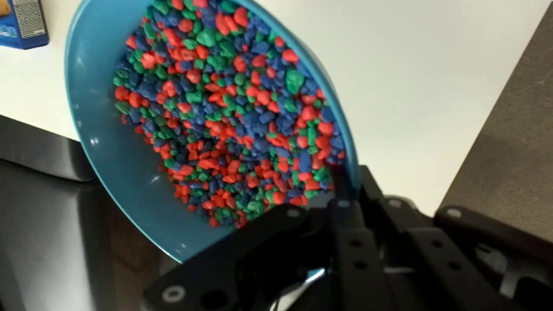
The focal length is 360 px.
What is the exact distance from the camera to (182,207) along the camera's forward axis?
0.24m

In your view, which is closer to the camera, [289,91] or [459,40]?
[289,91]

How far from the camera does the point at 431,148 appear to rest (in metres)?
0.40

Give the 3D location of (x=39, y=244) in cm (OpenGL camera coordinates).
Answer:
(-78.2, -29.4, -119.9)

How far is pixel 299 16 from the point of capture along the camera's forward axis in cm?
37.6

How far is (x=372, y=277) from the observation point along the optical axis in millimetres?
84

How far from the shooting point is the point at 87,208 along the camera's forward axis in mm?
1083

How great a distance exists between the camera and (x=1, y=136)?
3.277ft

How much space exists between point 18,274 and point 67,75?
1.49 meters

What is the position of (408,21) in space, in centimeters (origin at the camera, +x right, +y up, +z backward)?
(13.0, 13.2, -35.0)

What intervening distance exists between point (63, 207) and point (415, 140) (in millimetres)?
1045

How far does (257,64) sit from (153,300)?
0.12 meters

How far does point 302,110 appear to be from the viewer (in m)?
0.17

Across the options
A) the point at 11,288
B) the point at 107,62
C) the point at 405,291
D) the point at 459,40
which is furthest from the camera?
the point at 11,288

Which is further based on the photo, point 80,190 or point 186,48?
point 80,190

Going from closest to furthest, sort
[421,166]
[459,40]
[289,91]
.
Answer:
[289,91] < [459,40] < [421,166]

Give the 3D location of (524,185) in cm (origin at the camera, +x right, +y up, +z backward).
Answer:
(82.9, -10.1, -118.6)

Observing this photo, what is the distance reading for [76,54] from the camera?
0.19 m

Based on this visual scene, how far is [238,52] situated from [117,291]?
152.9 cm

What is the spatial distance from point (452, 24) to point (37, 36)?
19.26 inches

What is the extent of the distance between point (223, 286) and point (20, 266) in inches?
61.40

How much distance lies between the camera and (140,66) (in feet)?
0.67

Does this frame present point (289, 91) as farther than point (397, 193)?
No
